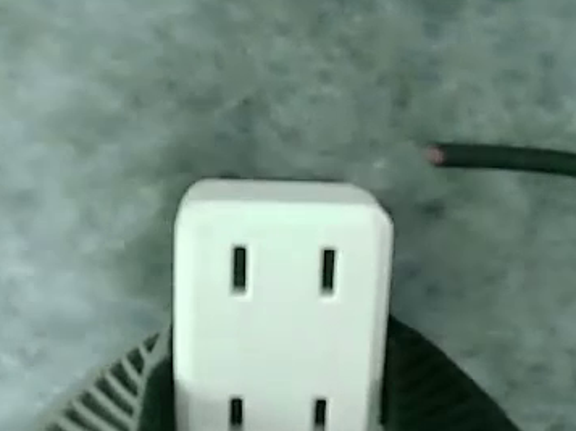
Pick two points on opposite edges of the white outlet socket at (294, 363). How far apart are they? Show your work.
True span ≈ 3.0 cm
Endpoints: (173, 360), (383, 366)
Span in pixels = √((383 − 173)² + (366 − 360)²) = 210 px
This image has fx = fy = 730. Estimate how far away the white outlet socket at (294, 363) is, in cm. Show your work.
Depth = focal length × true span ÷ span in pixels = 730 × 3.0 ÷ 210 = 10.4 cm
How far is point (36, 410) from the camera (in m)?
0.124
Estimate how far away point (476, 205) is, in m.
0.115
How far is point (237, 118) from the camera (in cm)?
10.9
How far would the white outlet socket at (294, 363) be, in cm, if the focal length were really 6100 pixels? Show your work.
Depth = focal length × true span ÷ span in pixels = 6100 × 3.0 ÷ 210 = 87.1 cm
